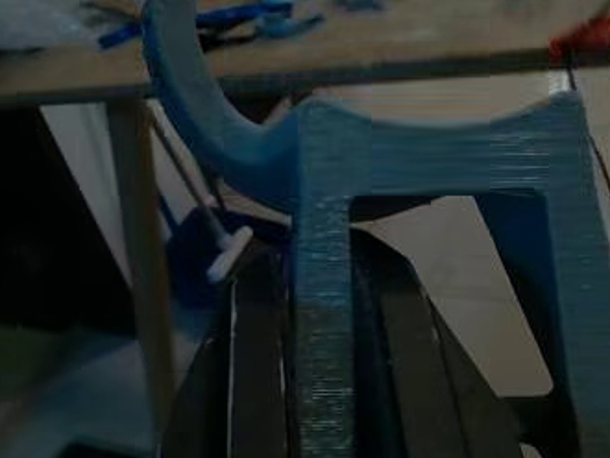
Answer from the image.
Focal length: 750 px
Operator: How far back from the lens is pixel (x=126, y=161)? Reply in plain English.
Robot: 34.2 in.
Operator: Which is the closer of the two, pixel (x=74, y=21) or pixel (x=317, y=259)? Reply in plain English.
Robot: Pixel (x=317, y=259), it seems.
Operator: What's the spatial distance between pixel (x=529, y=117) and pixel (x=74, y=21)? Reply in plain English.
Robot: Just about 30.3 in.
